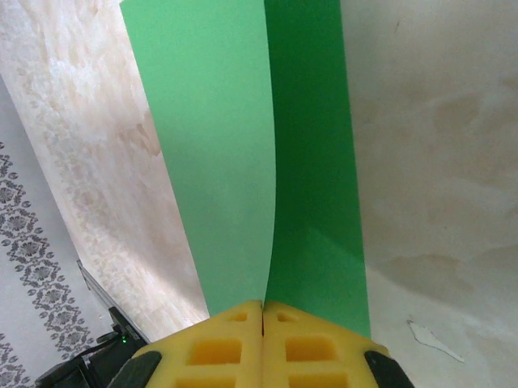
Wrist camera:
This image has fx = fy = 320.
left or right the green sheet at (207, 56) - Left.
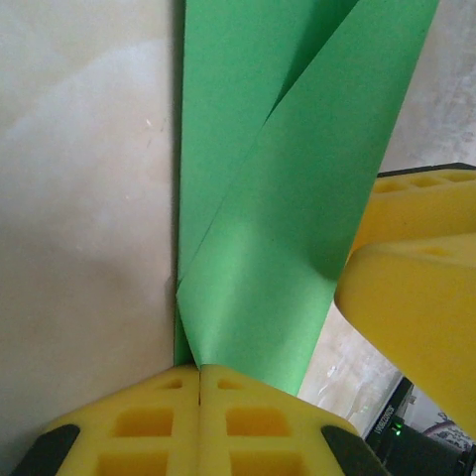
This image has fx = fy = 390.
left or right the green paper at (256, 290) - Right.
